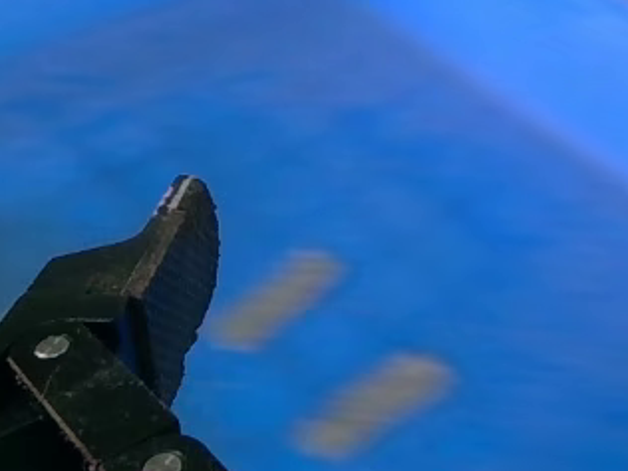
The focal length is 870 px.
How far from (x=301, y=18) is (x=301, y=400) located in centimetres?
19.8

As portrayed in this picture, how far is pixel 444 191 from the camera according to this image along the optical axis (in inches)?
12.48

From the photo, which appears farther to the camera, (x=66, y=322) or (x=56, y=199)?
(x=56, y=199)

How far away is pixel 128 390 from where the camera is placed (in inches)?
4.07

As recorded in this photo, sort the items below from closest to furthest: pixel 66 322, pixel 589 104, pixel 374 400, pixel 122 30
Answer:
pixel 66 322 → pixel 374 400 → pixel 589 104 → pixel 122 30

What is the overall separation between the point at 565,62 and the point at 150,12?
0.190 meters

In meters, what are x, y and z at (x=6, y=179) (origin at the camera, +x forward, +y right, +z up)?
(0.326, -0.107, 0.021)

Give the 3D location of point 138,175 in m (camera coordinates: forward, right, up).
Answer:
(0.327, -0.062, 0.022)

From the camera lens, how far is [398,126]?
0.342 metres

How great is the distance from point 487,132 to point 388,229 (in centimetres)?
6.7

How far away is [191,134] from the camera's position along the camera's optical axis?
342 mm

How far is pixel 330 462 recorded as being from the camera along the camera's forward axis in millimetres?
247

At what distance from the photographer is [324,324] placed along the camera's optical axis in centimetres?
27.9

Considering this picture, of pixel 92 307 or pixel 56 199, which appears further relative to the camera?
pixel 56 199

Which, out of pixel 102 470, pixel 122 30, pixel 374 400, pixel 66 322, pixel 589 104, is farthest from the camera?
pixel 122 30

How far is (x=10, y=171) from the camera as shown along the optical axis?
32.9 centimetres

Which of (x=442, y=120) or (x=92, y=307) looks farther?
(x=442, y=120)

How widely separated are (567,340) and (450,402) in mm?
44

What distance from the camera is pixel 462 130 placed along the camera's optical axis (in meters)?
0.340

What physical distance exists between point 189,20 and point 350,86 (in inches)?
3.37

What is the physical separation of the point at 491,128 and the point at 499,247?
0.209 ft

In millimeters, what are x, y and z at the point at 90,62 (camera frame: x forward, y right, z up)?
(373, -91, 73)

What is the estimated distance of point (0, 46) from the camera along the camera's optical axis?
0.377 m
